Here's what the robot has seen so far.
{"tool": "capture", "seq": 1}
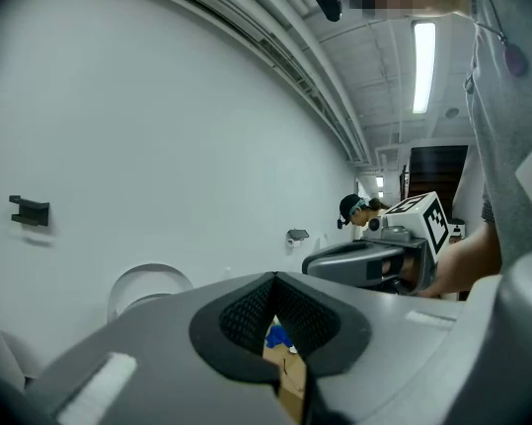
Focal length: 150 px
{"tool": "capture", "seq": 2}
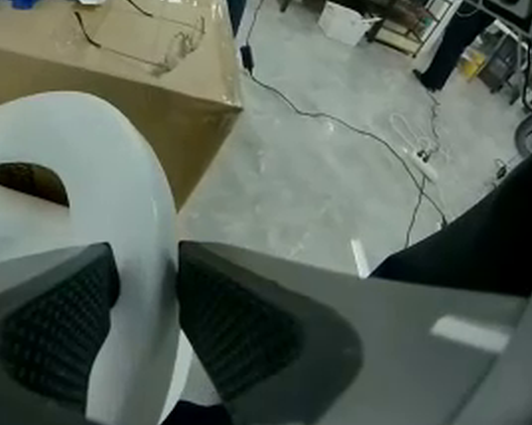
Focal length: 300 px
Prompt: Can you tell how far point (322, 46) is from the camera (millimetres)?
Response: Approximately 2122 mm

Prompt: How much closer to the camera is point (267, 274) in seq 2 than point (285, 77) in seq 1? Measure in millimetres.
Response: 1001 mm

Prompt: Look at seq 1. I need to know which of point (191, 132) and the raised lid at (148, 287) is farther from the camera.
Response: Point (191, 132)

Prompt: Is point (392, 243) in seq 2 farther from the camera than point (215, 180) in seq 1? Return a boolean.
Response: True

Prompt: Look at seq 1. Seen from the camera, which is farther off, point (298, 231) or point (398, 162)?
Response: Point (398, 162)

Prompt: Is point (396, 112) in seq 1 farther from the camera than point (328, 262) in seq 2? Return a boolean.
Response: True

